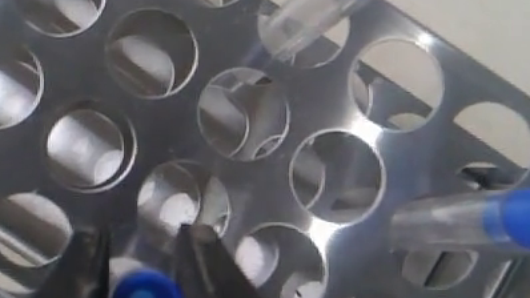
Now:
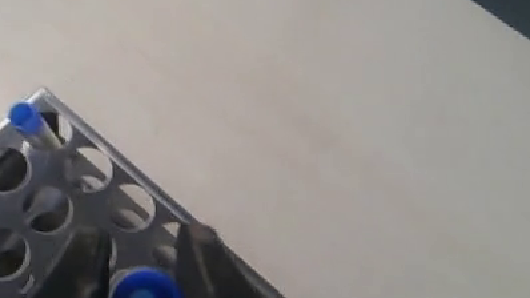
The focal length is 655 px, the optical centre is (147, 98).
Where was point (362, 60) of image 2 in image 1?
out of view
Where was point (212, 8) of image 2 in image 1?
out of view
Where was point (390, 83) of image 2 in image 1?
out of view
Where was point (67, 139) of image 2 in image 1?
out of view
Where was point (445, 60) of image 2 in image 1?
out of view
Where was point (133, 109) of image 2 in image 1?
out of view
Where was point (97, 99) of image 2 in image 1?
out of view
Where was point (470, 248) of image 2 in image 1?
out of view
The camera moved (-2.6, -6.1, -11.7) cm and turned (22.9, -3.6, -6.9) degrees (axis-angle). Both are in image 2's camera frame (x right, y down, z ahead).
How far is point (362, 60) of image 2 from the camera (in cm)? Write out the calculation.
Same point in image 1: out of view, so can't triangulate
Depth: about 43.9 cm
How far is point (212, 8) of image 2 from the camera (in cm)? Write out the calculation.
Same point in image 1: out of view, so can't triangulate
Depth: about 45.0 cm
